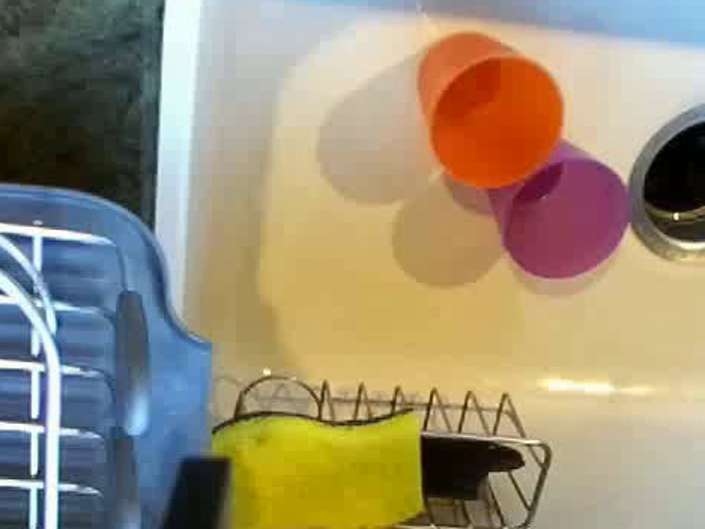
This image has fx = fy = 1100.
> If a banner gradually covered the image from the top down, which of the purple cup at 565,208 or the orange cup at 492,98 would be hidden first?
A: the purple cup
B: the orange cup
B
> If the orange cup at 492,98 were pushed to the left in the image, would it end up nearer the photo's centre?
A: yes
B: no
A
> Moving the orange cup at 492,98 the least distance sideways to touch a side border, which border, left or right, would it touch?
A: right
B: left
A
